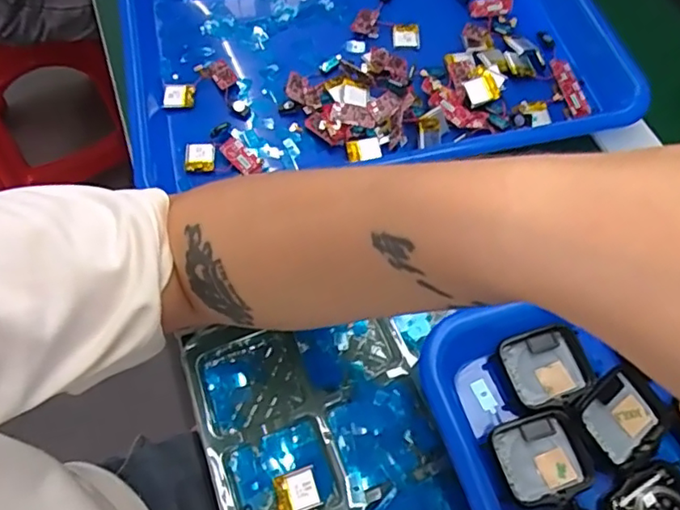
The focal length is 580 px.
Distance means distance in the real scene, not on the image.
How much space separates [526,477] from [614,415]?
2.12 inches

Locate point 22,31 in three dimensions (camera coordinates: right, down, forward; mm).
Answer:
(-499, -350, 859)

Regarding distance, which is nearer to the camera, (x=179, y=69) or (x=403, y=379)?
(x=403, y=379)

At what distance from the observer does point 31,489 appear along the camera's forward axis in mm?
256

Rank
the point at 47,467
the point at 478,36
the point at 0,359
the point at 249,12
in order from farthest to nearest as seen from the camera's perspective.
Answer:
1. the point at 249,12
2. the point at 478,36
3. the point at 47,467
4. the point at 0,359

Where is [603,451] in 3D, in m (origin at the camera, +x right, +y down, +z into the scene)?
(0.121, 0.090, 0.279)

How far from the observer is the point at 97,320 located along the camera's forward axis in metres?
0.22

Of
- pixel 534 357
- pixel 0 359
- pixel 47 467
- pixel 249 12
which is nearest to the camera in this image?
pixel 0 359

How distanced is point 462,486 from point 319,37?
0.30 metres

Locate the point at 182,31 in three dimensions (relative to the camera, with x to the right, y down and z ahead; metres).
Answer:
(-0.118, -0.168, 0.416)

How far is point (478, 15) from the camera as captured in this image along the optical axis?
0.42 meters

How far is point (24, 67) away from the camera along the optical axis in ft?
3.25

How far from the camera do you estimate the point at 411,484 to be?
0.28 meters

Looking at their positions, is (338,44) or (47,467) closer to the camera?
(47,467)

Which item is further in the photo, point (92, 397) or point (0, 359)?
point (92, 397)

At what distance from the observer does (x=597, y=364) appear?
0.997 feet

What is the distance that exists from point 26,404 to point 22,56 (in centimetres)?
94.5

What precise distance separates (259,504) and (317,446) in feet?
0.13

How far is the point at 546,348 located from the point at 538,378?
16 millimetres

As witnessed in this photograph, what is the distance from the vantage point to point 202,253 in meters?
0.24

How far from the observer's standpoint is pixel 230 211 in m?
0.22

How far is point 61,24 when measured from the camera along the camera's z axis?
855 millimetres

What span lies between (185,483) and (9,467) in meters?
0.25
